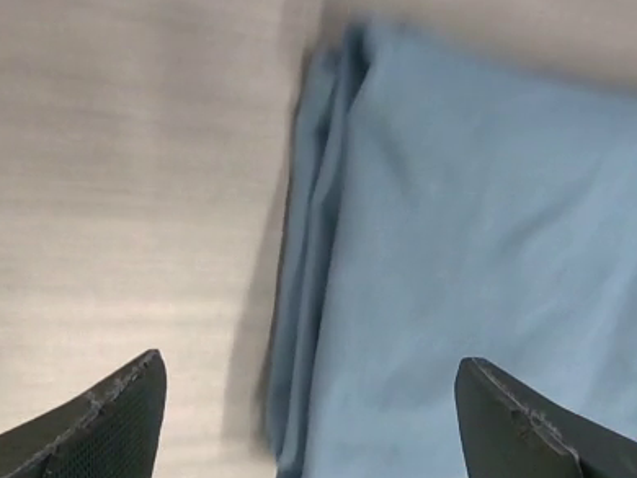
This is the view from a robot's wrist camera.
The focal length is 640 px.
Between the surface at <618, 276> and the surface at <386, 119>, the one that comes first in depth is the surface at <386, 119>.
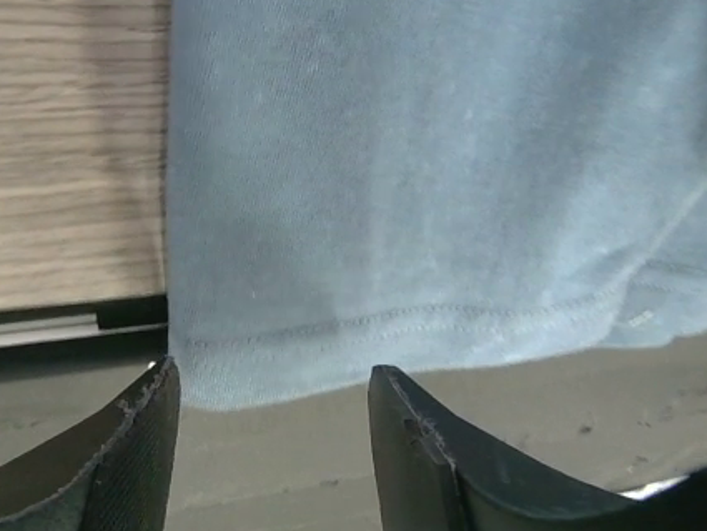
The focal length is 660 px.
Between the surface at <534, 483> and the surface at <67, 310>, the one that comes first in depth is the surface at <534, 483>.
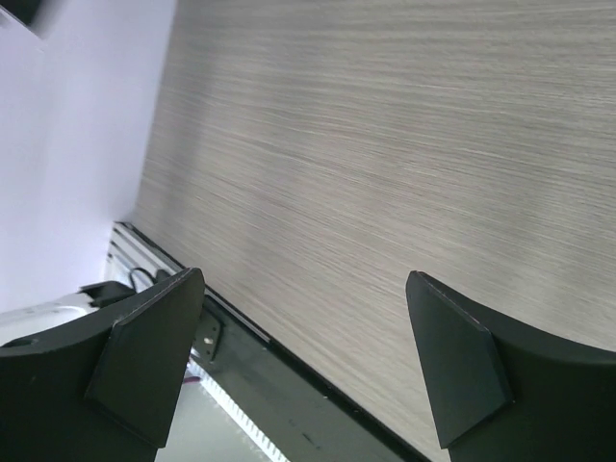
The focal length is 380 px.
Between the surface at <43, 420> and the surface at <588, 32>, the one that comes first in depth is the surface at <43, 420>.
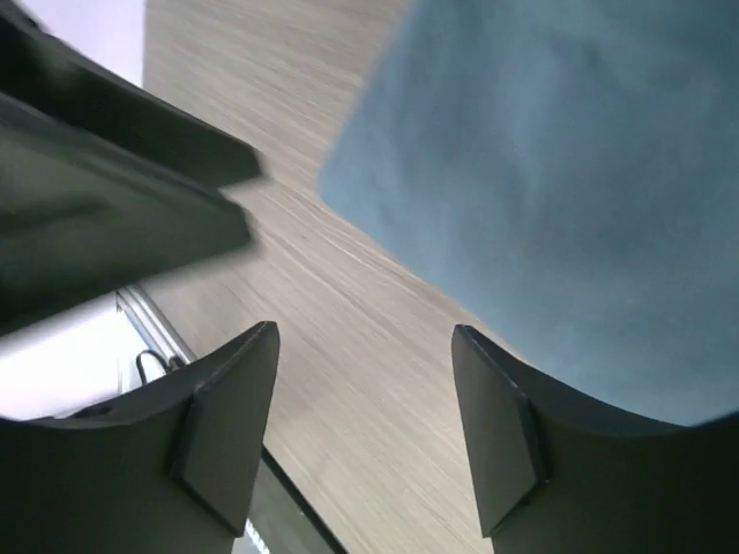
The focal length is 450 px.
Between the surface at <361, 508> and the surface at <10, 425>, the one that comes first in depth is the surface at <10, 425>.
